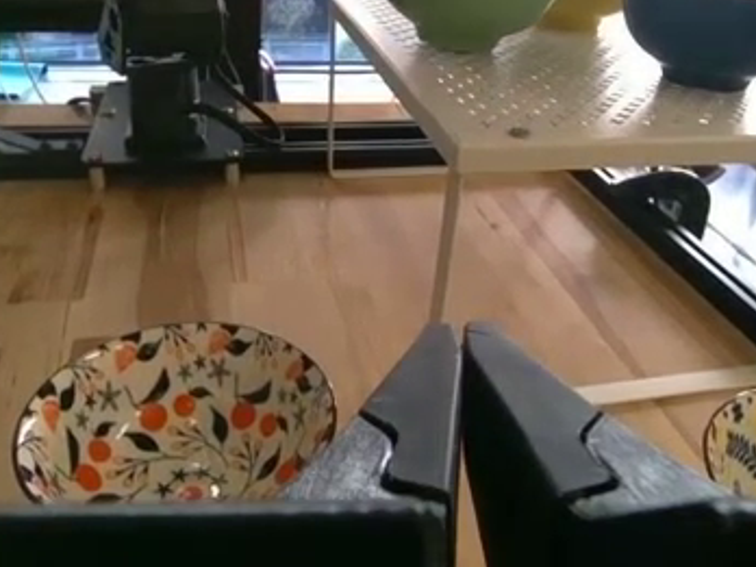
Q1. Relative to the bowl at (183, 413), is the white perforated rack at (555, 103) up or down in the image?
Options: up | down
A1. up

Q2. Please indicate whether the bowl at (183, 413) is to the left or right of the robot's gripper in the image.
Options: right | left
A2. left

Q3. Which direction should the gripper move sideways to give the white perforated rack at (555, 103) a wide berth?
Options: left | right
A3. left

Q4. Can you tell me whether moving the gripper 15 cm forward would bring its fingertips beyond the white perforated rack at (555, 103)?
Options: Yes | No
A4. No

